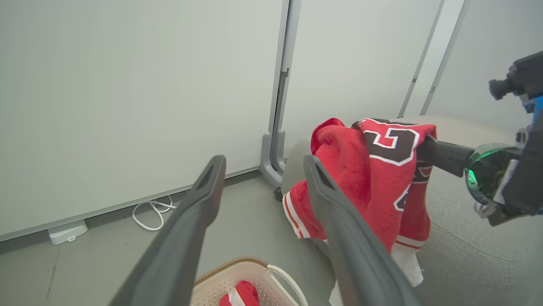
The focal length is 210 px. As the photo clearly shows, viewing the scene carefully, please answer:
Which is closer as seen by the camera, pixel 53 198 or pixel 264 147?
pixel 53 198

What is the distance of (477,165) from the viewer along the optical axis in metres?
0.146

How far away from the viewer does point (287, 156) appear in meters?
1.044

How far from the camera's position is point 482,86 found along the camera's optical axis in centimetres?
105.3

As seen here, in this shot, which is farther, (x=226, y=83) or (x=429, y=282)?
(x=226, y=83)

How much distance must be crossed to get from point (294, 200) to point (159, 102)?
0.538 metres

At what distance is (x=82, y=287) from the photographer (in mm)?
497

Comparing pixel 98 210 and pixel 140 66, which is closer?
pixel 140 66

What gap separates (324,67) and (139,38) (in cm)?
69.4

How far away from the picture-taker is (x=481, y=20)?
1001 millimetres

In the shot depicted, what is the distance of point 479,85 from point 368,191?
4.621ft

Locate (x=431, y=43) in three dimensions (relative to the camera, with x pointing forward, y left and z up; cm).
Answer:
(122.8, -97.2, 63.7)

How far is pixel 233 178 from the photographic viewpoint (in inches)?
38.55

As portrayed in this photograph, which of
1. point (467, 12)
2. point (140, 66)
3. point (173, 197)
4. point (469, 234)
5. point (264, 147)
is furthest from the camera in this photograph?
point (467, 12)

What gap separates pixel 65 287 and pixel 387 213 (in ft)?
2.505

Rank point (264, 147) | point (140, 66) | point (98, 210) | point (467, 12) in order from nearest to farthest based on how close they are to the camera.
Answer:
point (140, 66) → point (98, 210) → point (264, 147) → point (467, 12)

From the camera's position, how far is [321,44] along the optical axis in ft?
2.763

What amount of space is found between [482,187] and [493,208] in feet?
0.049

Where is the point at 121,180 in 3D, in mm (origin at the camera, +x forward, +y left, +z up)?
(634, 471, -103)

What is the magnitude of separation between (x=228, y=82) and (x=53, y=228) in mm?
694

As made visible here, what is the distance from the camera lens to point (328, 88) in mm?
978

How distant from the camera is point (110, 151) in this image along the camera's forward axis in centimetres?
58.3

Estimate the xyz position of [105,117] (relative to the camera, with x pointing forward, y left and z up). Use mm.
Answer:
(542, 447, 80)
